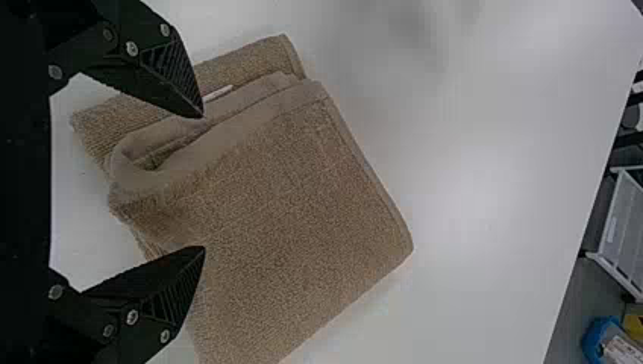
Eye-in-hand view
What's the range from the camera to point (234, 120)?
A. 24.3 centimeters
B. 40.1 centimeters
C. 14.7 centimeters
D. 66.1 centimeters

A

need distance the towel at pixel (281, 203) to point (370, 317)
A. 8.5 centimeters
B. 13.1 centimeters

B

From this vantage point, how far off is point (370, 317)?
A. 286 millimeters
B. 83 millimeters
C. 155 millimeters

A

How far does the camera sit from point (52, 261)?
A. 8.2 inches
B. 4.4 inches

A

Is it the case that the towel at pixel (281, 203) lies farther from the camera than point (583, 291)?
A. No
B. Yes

A

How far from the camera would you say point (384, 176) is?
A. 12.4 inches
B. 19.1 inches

A

